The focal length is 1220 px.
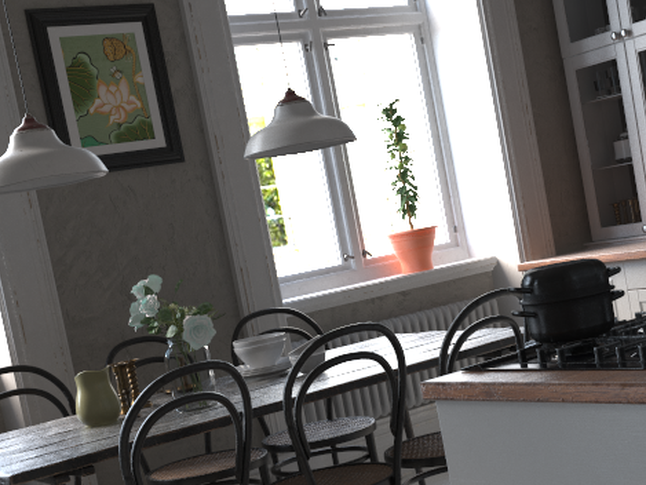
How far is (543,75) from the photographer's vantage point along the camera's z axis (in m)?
6.01

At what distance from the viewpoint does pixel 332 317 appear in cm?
546

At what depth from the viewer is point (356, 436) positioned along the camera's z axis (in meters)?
4.37

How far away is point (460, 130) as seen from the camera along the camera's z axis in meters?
6.03

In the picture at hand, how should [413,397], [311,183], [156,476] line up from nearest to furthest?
[156,476] < [413,397] < [311,183]

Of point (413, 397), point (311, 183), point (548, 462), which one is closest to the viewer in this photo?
point (548, 462)

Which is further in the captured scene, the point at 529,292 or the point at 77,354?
the point at 77,354

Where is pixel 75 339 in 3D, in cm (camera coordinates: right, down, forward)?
(-92, 36, 456)

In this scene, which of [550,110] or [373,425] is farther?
[550,110]

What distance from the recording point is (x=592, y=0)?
5.80 m

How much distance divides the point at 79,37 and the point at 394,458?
2.14 metres

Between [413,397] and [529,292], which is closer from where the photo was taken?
[529,292]

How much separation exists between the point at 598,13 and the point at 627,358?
3902mm

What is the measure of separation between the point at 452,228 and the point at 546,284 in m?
3.82

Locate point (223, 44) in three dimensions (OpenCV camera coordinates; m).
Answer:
(-0.39, -0.78, 5.00)

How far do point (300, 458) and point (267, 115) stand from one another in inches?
262

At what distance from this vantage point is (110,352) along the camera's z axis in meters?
4.44

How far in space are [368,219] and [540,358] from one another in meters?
7.95

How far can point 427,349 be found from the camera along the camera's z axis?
160 inches

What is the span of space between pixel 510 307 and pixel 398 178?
0.83 meters

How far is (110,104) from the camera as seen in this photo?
15.5 ft

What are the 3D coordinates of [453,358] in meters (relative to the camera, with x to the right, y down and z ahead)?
(0.38, 0.34, 3.56)

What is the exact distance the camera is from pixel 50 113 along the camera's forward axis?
4.59 m
